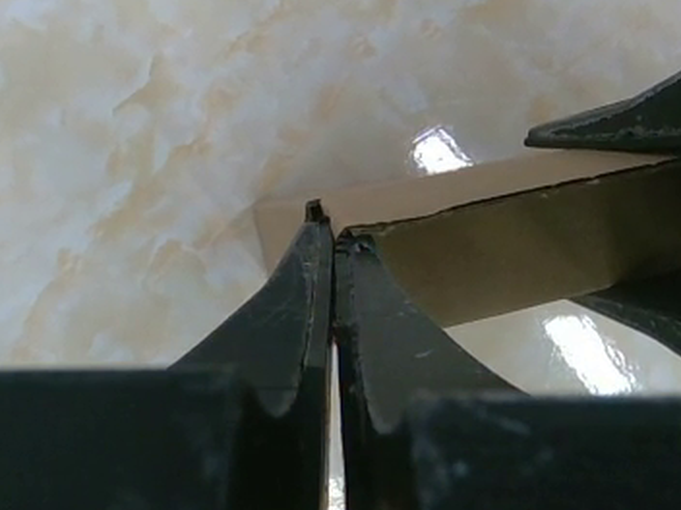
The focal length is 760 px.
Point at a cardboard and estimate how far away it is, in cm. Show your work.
Position in the image: (542, 226)
Edge pixels: (585, 154), (610, 285)
Apparent span = sqrt((610 - 585)^2 + (285 - 154)^2) = 133 px
Physical span ≈ 2.9 cm
Distance from the camera = focal length * physical span / apparent span = 760 * 2.9 / 133 = 16.6 cm
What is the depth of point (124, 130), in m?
0.282
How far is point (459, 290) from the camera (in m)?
0.153
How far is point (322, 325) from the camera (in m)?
0.094
